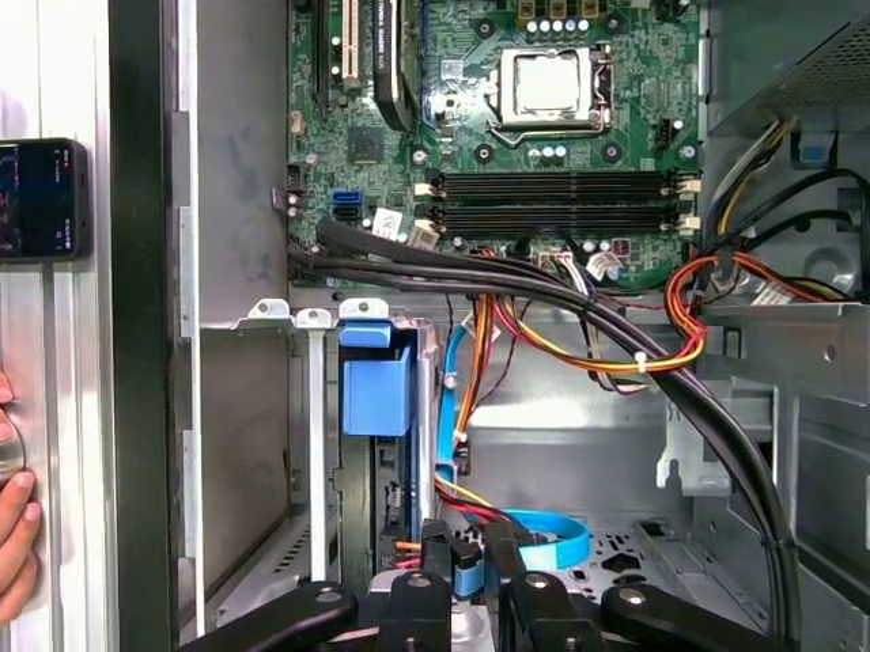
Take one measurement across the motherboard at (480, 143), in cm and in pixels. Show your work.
Real size ≈ 24.6 cm
Edges: (288, 143), (698, 143)
Size in pixels = 698 − 288 = 410 px
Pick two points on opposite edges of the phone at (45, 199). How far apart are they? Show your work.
Real size ≈ 8.0 cm
Edges: (45, 139), (45, 261)
Size in pixels = 261 − 139 = 122 px
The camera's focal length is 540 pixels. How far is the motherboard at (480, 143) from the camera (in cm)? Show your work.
Depth = focal length × real size ÷ size in pixels = 540 × 24.6 ÷ 410 = 32.4 cm
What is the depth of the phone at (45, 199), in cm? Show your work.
Depth = focal length × real size ÷ size in pixels = 540 × 8.0 ÷ 122 = 35.4 cm
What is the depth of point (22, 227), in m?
0.353
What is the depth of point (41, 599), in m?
0.370
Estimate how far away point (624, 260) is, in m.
0.318
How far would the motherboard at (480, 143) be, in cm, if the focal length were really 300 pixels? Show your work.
Depth = focal length × real size ÷ size in pixels = 300 × 24.6 ÷ 410 = 18.0 cm
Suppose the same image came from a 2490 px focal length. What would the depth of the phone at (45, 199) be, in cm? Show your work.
Depth = focal length × real size ÷ size in pixels = 2490 × 8.0 ÷ 122 = 163.3 cm
